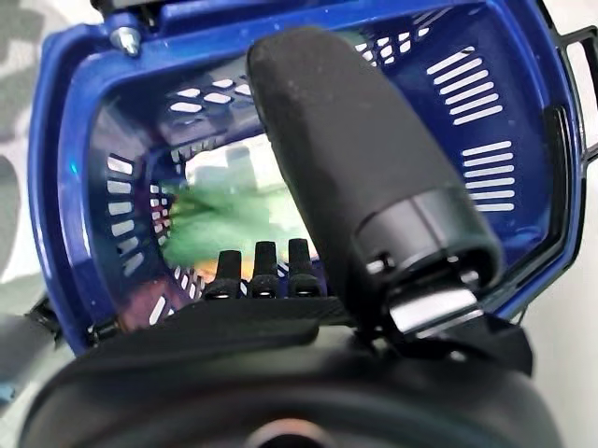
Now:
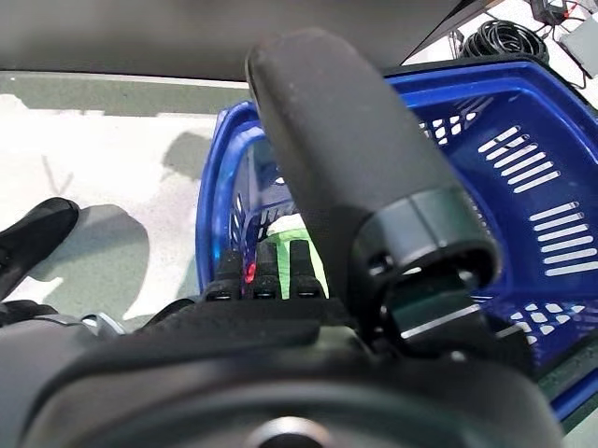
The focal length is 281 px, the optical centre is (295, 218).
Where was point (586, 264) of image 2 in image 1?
[505, 205]
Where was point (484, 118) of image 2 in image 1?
[438, 33]
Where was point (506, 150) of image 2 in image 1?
[455, 75]
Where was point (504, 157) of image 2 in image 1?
[451, 82]
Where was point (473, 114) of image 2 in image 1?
[426, 29]
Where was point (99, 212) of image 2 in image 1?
out of view
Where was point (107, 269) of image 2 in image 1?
out of view
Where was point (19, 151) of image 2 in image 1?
out of view
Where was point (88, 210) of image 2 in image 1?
out of view
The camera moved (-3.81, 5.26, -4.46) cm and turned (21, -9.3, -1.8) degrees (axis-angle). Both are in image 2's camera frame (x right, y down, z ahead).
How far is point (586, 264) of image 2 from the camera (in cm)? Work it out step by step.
Same point in image 1: (505, 205)
Lens distortion: small
With the camera's turn undone = (505, 205) rotated by (-21, 9.3, 1.8) degrees = (603, 327)
Shift in y = 327 - 264 = 63 px
Pixels from centre = 327 - 218 = 109 px
Depth = (focal length · move down - pixels from centre · move ahead) / shift = (281 · 5.26 - 109 · (-4.46)) / 63 = (1478.06 - (-486.14)) / 63 = 1964.2 / 63 = 31.2 cm
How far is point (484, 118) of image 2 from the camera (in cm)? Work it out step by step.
Same point in image 1: (438, 33)
Lens distortion: small
With the camera's turn undone = (438, 33) rotated by (-21, 9.3, 1.8) degrees = (477, 151)
Shift in y = 151 - 118 = 33 px
Pixels from centre = 151 - 218 = -67 px
Depth = (focal length · move down - pixels from centre · move ahead) / shift = (281 · 5.26 - (-67) · (-4.46)) / 33 = (1478.06 - 298.82) / 33 = 1179.24 / 33 = 35.7 cm
